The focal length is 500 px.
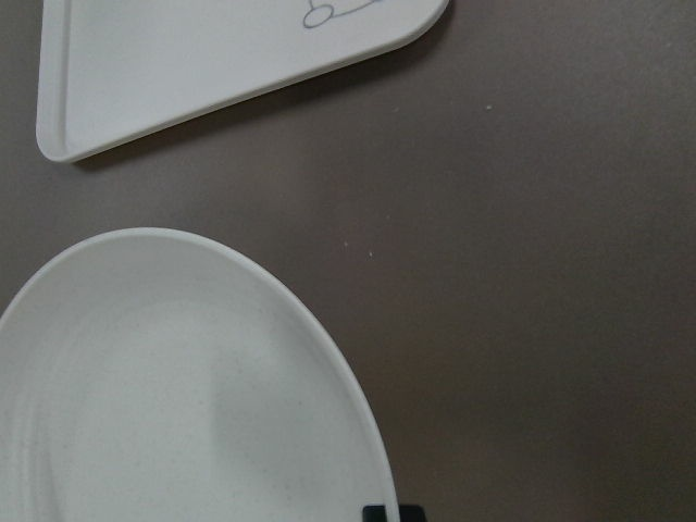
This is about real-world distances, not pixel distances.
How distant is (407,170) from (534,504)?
156 mm

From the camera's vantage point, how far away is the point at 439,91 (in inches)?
9.75

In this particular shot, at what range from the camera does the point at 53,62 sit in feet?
1.244

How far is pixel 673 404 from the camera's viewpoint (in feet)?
0.612

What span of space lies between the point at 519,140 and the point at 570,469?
140mm

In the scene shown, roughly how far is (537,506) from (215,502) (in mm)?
127

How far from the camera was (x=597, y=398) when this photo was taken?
198 millimetres

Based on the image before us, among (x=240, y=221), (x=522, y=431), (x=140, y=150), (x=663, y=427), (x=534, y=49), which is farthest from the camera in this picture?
(x=140, y=150)

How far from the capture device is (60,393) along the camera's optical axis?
21.9 cm

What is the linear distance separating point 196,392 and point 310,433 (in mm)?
48

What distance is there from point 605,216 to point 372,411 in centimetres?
13.2

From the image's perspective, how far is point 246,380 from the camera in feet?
0.651

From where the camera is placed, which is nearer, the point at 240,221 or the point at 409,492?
the point at 409,492

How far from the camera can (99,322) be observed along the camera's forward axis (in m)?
0.211

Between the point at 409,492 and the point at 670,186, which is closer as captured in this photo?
the point at 670,186

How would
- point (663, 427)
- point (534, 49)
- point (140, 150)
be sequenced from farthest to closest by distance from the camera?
1. point (140, 150)
2. point (534, 49)
3. point (663, 427)

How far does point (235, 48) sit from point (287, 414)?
0.739 feet

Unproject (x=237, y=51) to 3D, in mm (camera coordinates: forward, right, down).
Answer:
(307, -68, -127)

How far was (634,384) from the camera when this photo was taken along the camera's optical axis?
0.193 m

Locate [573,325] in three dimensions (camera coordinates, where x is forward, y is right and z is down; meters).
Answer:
(0.205, 0.092, 0.027)

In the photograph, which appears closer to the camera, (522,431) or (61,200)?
(522,431)

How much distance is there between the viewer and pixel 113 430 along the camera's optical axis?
0.214 meters

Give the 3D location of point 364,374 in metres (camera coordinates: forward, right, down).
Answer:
(0.239, 0.007, 0.055)
